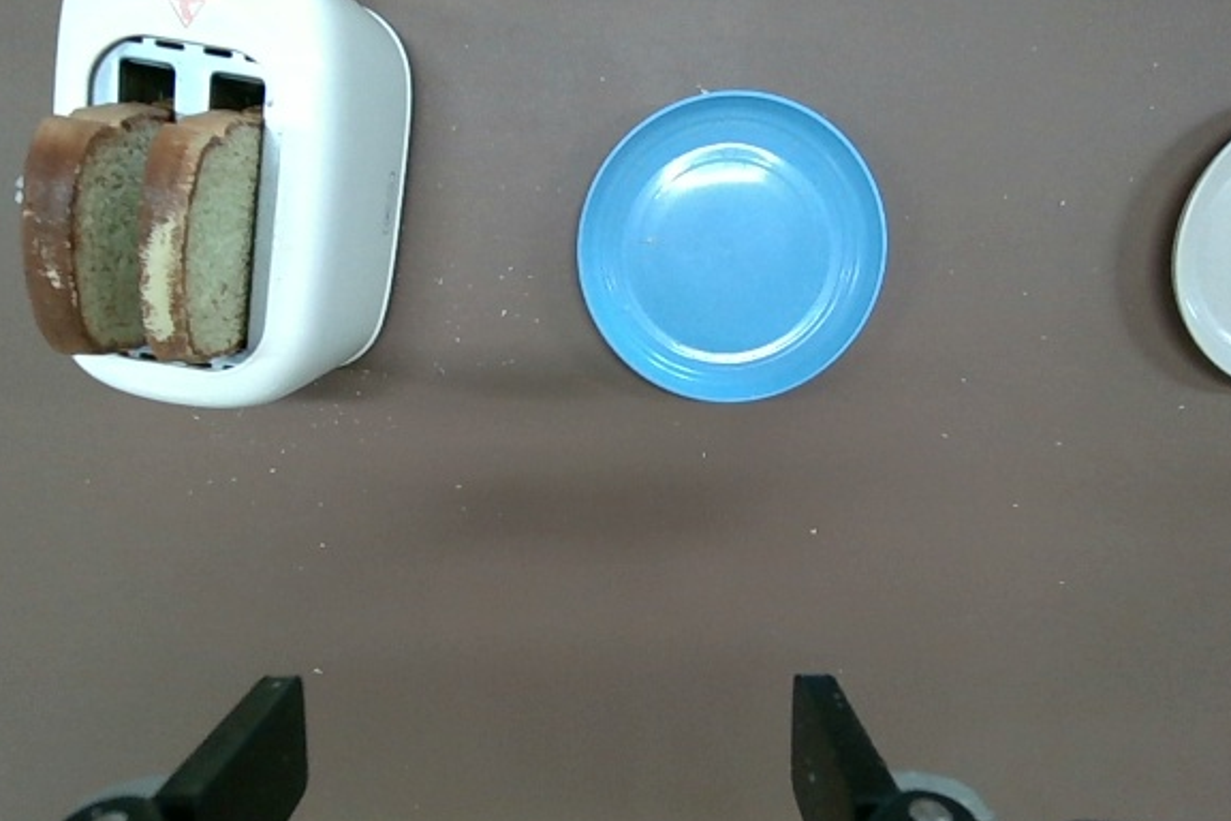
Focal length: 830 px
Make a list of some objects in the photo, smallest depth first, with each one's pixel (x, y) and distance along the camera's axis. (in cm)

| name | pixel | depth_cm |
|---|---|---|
| bread slice | [84, 169] | 32.2 |
| bread slice | [201, 169] | 32.5 |
| blue plate | [731, 246] | 54.7 |

